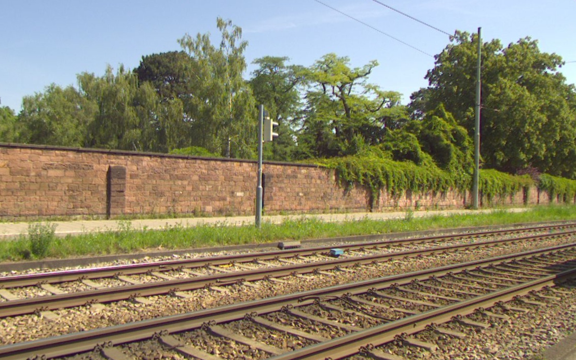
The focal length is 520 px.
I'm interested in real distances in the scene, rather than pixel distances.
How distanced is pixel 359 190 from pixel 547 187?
32.5m

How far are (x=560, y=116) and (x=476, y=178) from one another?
19629 mm

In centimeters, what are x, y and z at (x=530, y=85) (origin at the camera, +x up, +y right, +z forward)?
(963, 2529, 6030)

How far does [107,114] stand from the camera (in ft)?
158

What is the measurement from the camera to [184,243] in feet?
34.2

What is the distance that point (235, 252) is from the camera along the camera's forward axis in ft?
35.6

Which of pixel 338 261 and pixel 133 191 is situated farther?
pixel 133 191

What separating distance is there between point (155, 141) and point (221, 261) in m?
35.8

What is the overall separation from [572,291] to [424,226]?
9317mm

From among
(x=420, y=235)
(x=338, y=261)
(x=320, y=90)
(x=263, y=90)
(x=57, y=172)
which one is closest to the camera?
(x=338, y=261)

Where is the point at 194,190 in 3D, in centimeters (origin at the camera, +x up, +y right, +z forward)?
(-37, -328, 1777)

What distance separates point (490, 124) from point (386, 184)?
28827 millimetres

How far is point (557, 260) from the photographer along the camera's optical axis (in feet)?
41.9

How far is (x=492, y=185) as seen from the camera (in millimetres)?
39091

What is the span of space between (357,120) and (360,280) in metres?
39.6

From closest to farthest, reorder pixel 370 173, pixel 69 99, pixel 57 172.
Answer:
pixel 57 172 < pixel 370 173 < pixel 69 99

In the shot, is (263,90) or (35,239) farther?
(263,90)

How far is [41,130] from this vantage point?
198 ft

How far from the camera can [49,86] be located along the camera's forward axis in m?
59.6

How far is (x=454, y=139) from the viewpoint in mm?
35375

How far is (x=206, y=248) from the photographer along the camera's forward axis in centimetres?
1048

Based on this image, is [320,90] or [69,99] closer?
[320,90]

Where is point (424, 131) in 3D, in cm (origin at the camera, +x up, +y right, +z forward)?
(288, 831, 3415)
